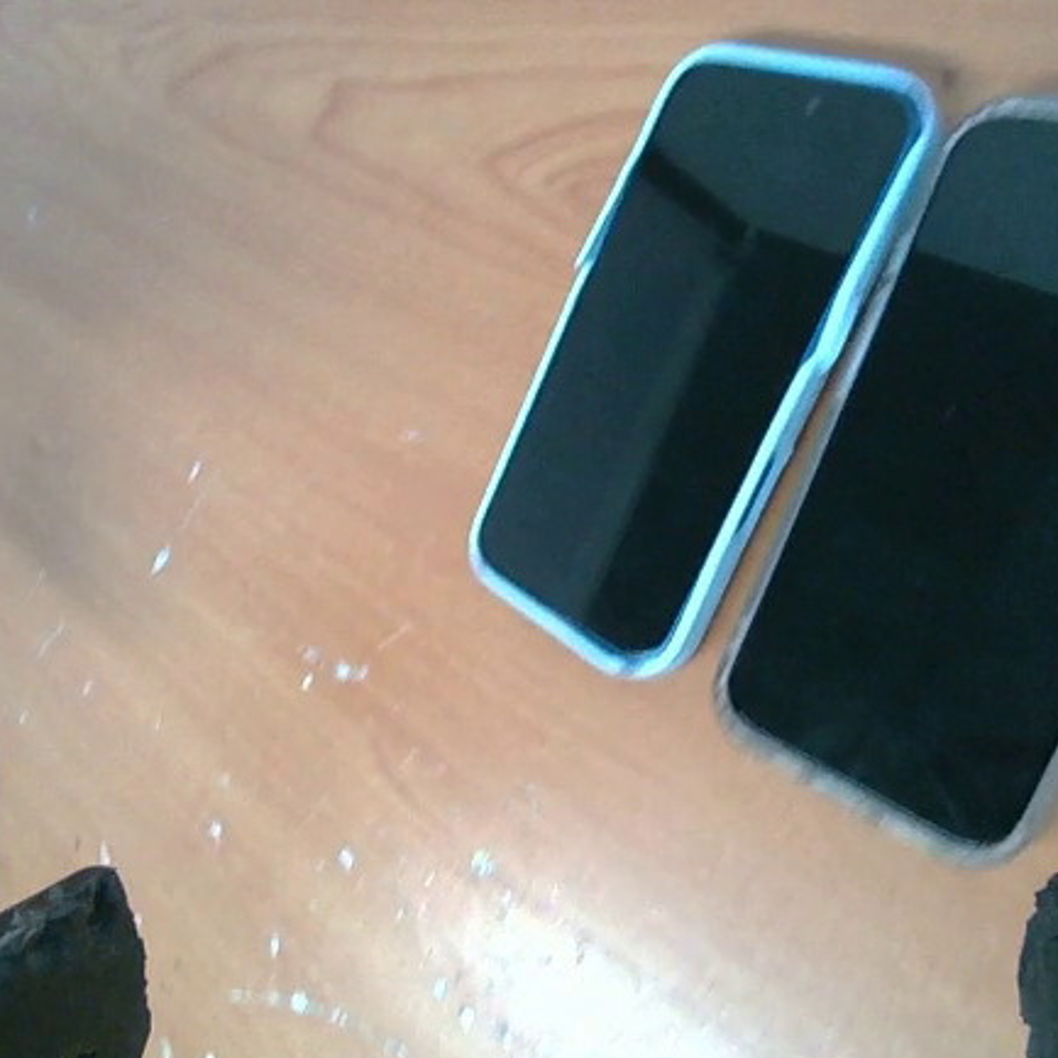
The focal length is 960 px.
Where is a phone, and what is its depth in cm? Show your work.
Position in the image: (736, 250)
Edge pixels: (549, 631), (831, 59)
Size in pixels = √((831 − 549)² + (631 − 59)²) = 638 px
True size ≈ 15.4 cm
Distance from the camera = focal length × true size ÷ size in pixels = 960 × 15.4 ÷ 638 = 23.2 cm
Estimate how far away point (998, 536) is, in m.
0.195
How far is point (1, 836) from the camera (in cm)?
43.0
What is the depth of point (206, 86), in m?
0.390
